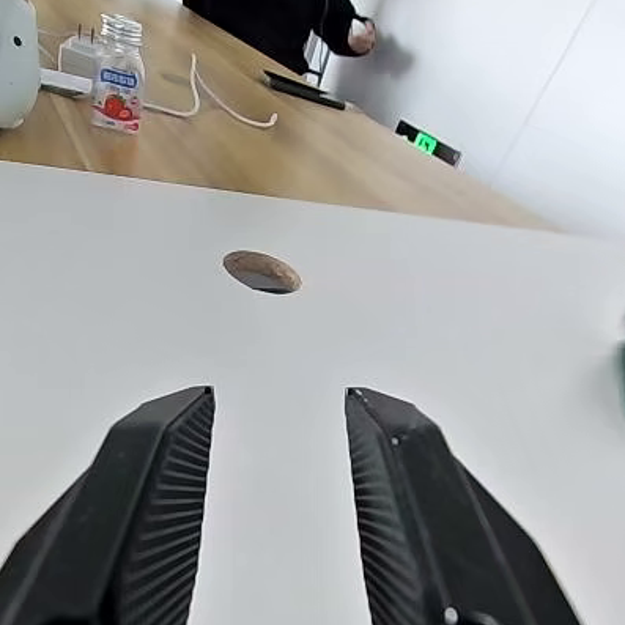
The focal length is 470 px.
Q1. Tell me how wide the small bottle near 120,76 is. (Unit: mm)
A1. Roughly 33 millimetres.

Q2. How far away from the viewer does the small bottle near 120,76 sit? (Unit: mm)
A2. Somewhere near 363 millimetres.

